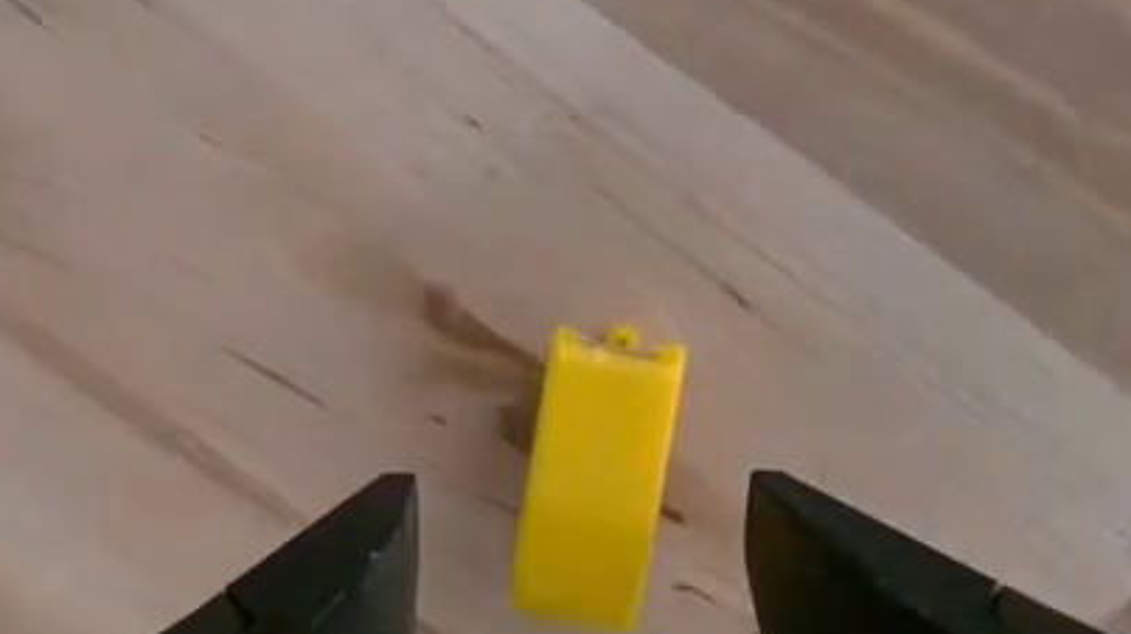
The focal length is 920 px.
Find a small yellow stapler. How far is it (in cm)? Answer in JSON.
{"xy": [596, 475], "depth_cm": 11.8}
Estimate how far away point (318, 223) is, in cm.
13.9
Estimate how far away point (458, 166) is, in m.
0.132
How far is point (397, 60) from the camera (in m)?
0.130
